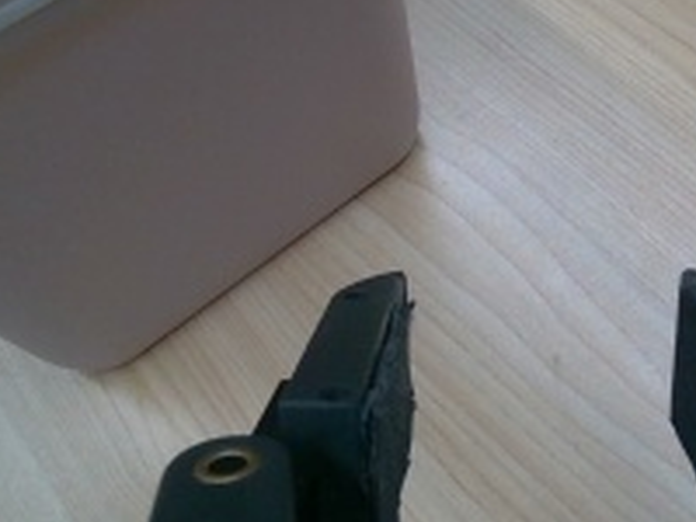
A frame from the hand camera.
How far from the surface at (363, 203) is the surface at (252, 12)? Answer in a sentence.
The segment joining the surface at (252, 12) and the surface at (363, 203) has a length of 9.8 centimeters.

How far from the surface at (481, 67) is the surface at (64, 332)? Answer in a sentence.
The segment joining the surface at (64, 332) and the surface at (481, 67) has a length of 17.0 centimeters.

How far from the surface at (394, 297) is the surface at (227, 71)? Answer in a sentence.
The segment joining the surface at (227, 71) and the surface at (394, 297) has a length of 11.0 centimeters.

